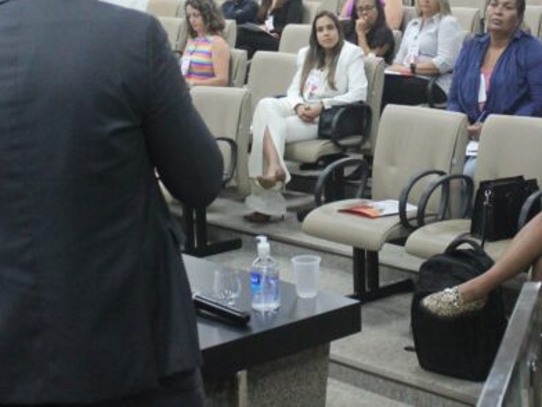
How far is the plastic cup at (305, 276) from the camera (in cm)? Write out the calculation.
Opposite edges: (305, 254), (305, 298)
Physical size: about 11.4 cm
Size in pixels = 298 - 254 = 44 px
Focal length: about 1150 px
Depth = focal length * physical size / size in pixels = 1150 * 11.4 / 44 = 298.0 cm
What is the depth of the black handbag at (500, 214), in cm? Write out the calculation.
Opposite edges: (476, 188), (539, 188)
Physical size: about 23.9 cm
Size in pixels = 539 - 476 = 63 px
Depth = focal length * physical size / size in pixels = 1150 * 23.9 / 63 = 436.3 cm
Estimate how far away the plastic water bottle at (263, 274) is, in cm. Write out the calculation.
Opposite edges: (260, 235), (267, 313)
Physical size: about 18.5 cm
Size in pixels = sqrt((267 - 260)^2 + (313 - 235)^2) = 78 px
Depth = focal length * physical size / size in pixels = 1150 * 18.5 / 78 = 272.8 cm
